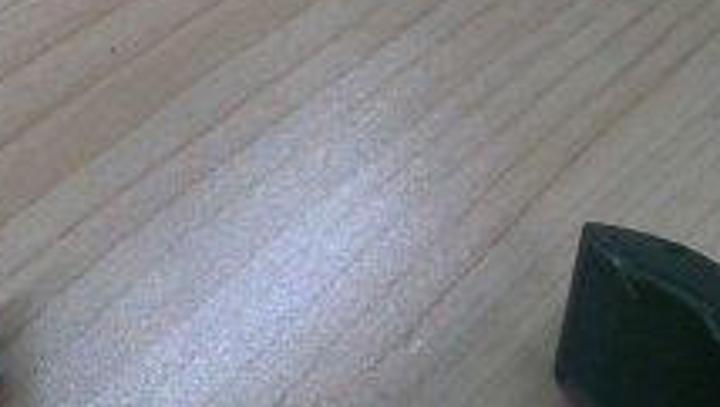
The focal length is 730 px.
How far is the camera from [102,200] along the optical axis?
11.1 centimetres

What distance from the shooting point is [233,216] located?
11.4cm

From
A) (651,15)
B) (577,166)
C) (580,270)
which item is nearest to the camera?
(580,270)

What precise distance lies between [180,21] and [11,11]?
0.100 feet

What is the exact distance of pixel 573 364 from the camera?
10.4cm

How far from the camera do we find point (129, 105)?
121 mm

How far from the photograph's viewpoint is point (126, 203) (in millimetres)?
111

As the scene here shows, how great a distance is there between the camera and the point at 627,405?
6.8 cm

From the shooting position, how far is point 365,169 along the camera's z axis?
4.80 inches

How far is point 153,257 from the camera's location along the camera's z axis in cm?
10.8

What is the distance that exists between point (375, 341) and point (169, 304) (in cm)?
3.1

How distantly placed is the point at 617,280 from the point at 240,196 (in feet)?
0.206

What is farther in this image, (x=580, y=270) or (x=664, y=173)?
(x=664, y=173)

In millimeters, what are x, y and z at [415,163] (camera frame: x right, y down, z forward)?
(8, -6, 124)

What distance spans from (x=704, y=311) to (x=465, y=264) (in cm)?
5.7

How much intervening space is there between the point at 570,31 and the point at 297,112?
0.054 m

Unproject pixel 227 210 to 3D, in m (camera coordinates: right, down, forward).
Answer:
(-0.021, 0.001, 0.114)

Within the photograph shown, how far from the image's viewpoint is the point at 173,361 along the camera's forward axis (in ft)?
0.328

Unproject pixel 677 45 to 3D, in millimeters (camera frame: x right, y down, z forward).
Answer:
(56, -28, 147)

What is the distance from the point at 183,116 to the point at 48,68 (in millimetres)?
26

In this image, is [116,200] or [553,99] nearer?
[116,200]

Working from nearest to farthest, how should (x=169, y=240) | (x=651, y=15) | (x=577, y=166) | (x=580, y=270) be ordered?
(x=580, y=270), (x=169, y=240), (x=577, y=166), (x=651, y=15)

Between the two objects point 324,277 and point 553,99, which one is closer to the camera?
point 324,277
